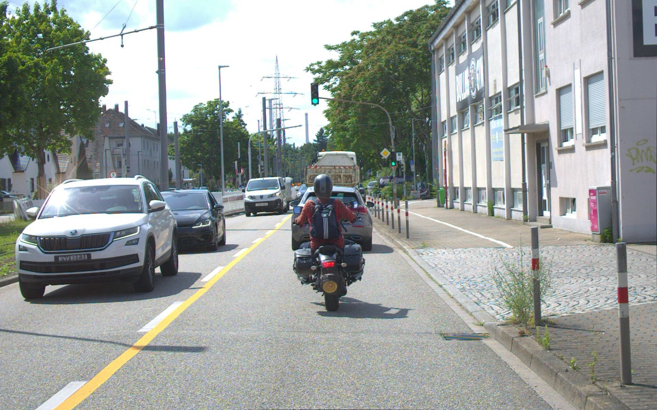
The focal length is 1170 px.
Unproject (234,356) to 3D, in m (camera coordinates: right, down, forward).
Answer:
(-0.82, 1.38, 10.47)

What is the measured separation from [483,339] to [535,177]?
22007mm

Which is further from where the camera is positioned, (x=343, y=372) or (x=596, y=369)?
(x=343, y=372)

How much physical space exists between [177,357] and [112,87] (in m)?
54.5

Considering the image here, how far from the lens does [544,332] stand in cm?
1060

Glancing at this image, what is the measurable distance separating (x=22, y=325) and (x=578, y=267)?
954cm

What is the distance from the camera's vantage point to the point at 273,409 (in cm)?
798

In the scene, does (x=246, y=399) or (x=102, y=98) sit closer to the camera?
(x=246, y=399)

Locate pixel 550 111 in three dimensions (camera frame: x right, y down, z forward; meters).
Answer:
(6.21, -2.45, 32.47)

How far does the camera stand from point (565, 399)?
850cm

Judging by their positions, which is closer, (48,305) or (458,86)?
(48,305)

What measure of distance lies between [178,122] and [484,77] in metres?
11.9

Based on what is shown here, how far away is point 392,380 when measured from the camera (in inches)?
359

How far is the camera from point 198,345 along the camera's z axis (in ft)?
36.7

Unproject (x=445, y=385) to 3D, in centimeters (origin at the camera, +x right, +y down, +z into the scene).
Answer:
(91, 140, 897)

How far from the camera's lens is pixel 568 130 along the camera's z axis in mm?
29826

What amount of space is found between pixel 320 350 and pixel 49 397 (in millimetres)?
3194

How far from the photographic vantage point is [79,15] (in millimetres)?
65405

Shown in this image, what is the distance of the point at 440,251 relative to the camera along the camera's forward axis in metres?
24.3

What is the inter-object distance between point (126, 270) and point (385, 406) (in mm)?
8811

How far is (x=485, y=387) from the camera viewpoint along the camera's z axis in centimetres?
902

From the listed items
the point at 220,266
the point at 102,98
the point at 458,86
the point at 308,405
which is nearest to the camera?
the point at 308,405

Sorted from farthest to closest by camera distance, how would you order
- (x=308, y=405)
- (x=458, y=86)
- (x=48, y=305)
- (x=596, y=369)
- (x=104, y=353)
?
(x=458, y=86)
(x=48, y=305)
(x=104, y=353)
(x=596, y=369)
(x=308, y=405)
